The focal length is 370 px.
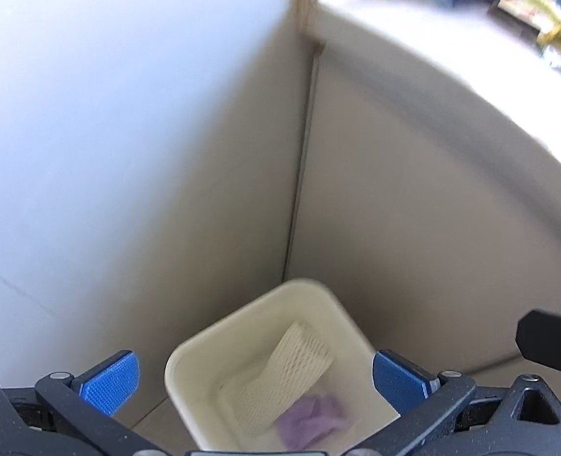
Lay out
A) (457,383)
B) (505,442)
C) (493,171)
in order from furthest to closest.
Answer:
(493,171) → (457,383) → (505,442)

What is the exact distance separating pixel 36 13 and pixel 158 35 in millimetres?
90

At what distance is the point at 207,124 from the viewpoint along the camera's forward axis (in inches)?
12.14

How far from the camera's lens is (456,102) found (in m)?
0.231

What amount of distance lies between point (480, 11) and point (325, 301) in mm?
415

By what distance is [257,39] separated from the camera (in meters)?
0.279

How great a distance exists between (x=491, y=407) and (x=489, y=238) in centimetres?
25.1

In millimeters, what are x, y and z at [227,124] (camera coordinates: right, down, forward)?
(-49, -99, 328)

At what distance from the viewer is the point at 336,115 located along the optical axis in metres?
0.348

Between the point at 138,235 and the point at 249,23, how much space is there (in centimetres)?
22.4

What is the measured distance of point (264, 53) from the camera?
0.297m

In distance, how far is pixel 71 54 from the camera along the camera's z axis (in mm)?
174

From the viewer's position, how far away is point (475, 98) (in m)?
0.221

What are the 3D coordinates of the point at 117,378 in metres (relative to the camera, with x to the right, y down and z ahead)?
(-0.055, 0.050, 0.104)

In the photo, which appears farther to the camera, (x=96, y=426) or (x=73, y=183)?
(x=73, y=183)

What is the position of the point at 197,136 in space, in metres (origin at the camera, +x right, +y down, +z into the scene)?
(-0.074, -0.083, 0.309)

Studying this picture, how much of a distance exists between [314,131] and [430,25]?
17.6 cm

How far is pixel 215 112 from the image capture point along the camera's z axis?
306mm

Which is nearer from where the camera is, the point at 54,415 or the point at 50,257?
the point at 54,415

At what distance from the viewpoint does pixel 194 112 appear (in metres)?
0.287

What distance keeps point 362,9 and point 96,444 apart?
332 mm

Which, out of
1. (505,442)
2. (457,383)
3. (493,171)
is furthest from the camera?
(493,171)

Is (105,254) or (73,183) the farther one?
(105,254)
